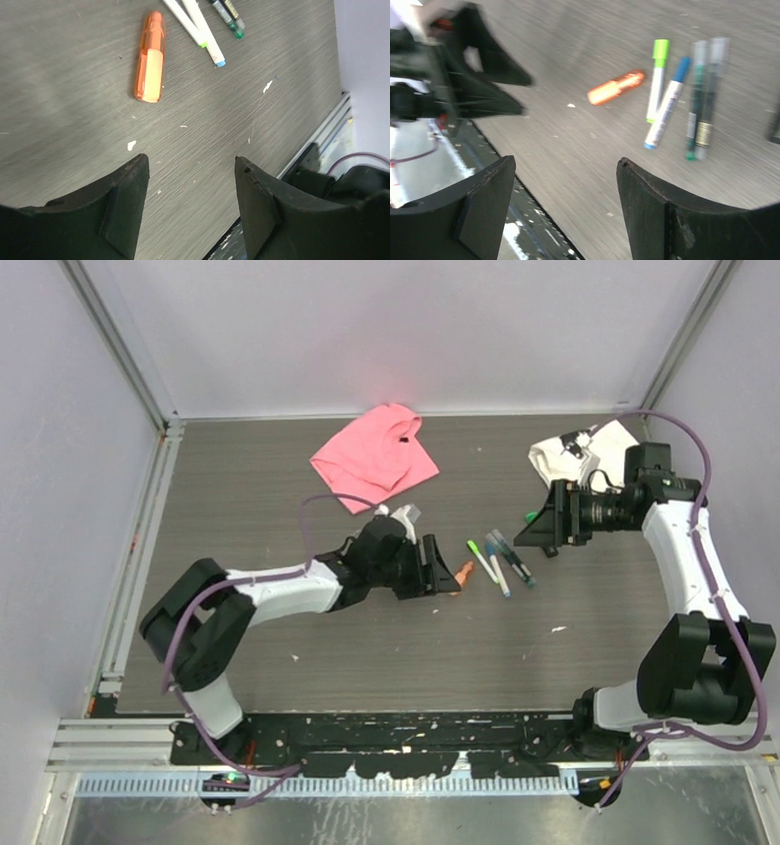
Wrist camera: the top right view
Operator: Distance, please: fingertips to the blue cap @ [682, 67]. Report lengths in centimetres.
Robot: roughly 21.8 cm
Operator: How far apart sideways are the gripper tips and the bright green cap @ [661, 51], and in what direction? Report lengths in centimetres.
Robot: For the bright green cap @ [661, 51]: 12.1 cm right.
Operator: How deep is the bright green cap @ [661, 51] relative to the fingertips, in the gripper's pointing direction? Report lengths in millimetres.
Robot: Approximately 186 mm.
